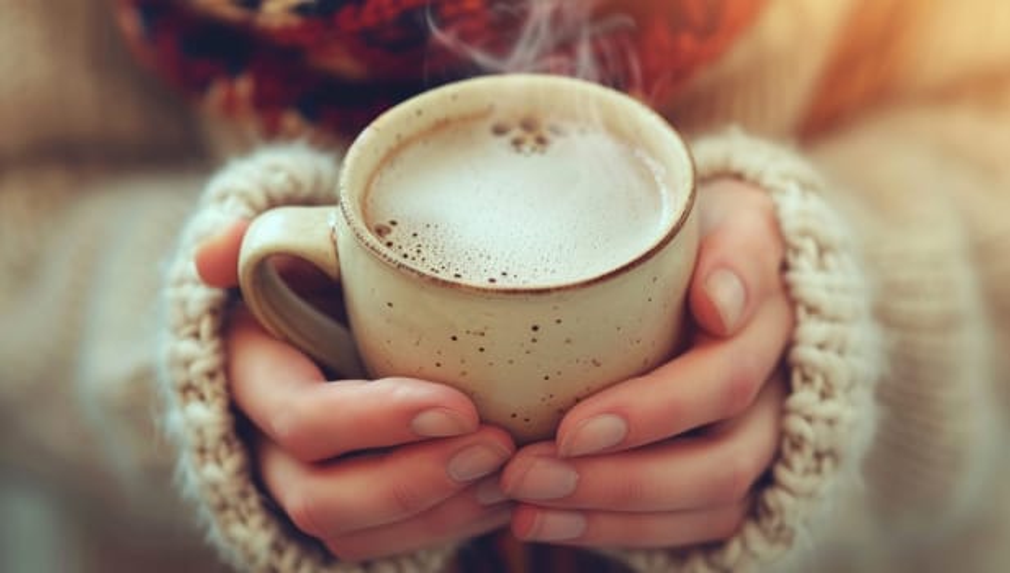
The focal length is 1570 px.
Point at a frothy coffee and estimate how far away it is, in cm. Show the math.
Pixel: (519, 202)
Opposite edges: (365, 202), (670, 202)
Span in pixels = 670 - 365 = 305 px
True span ≈ 8.0 cm
Distance = focal length * true span / span in pixels = 1570 * 8.0 / 305 = 41.2 cm
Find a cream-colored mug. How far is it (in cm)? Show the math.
Pixel: (495, 246)
Opposite edges: (243, 285), (694, 216)
Span in pixels = sqrt((694 - 243)^2 + (285 - 216)^2) = 456 px
True span ≈ 11.6 cm
Distance = focal length * true span / span in pixels = 1570 * 11.6 / 456 = 39.9 cm
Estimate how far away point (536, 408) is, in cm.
39.2
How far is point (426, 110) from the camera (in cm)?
42.6
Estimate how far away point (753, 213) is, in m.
0.455
